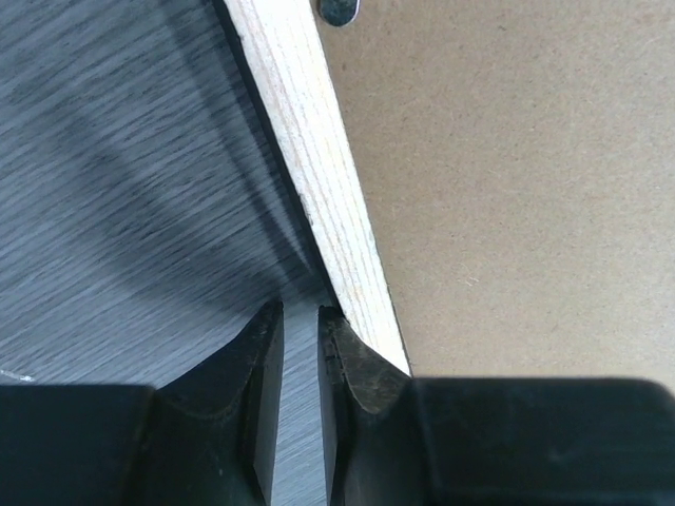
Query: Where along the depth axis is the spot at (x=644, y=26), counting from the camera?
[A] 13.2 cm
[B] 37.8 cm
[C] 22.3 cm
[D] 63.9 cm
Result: A
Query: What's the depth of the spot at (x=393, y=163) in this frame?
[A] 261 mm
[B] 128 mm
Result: B
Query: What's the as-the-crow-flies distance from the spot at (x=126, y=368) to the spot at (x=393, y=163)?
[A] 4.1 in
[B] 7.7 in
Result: A
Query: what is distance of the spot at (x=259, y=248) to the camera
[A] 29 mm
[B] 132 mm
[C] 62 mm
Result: B
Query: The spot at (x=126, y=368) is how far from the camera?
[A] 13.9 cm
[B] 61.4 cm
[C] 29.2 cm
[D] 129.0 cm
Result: A
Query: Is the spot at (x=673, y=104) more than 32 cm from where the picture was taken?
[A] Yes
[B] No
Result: B
